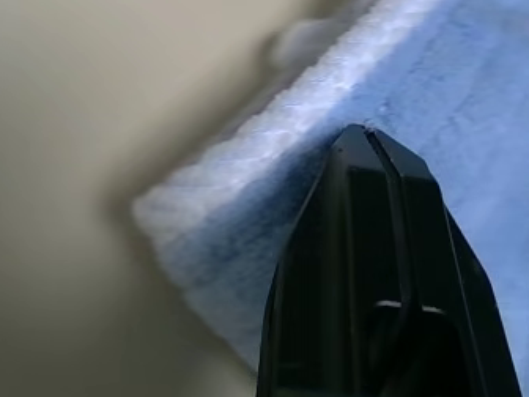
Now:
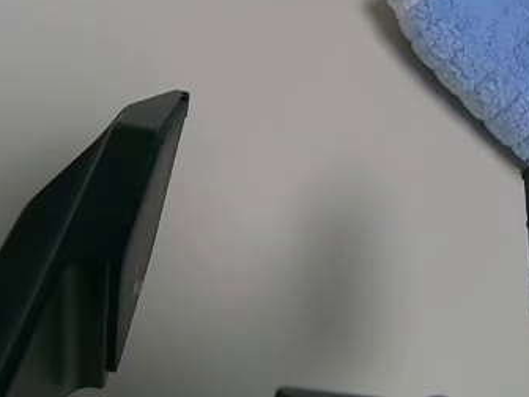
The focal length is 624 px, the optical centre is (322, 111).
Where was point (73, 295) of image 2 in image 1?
on the gripper
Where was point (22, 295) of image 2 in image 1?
on the gripper
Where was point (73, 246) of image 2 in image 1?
on the gripper
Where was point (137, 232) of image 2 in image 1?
on the gripper
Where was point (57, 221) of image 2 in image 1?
on the gripper
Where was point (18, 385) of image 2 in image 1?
on the gripper
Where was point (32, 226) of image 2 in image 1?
on the gripper
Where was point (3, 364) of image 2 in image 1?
on the gripper
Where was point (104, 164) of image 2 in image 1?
on the gripper
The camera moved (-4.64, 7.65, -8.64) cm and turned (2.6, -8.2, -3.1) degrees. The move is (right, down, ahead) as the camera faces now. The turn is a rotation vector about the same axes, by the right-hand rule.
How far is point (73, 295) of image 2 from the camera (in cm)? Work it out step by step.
In image 1: it moves with the camera, so can't triangulate
Estimated depth ≈ 7.7 cm
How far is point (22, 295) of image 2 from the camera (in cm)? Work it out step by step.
In image 1: it moves with the camera, so can't triangulate
Estimated depth ≈ 7.0 cm
